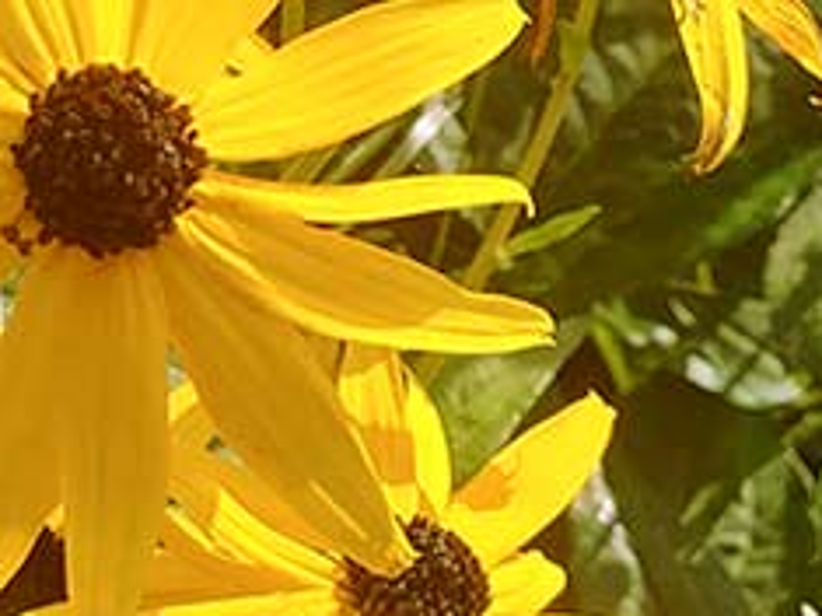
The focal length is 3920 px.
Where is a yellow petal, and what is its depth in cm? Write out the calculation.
Location: (355, 281)
Opposite edges: (180, 225), (540, 344)
Apparent size = sqrt((540 - 180)^2 + (344 - 225)^2) = 379 px
True size ≈ 3.1 cm
Distance from the camera = focal length * true size / apparent size = 3920 * 3.1 / 379 = 32.1 cm
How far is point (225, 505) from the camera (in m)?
0.348
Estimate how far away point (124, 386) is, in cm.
31.8
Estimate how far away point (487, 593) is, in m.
0.361
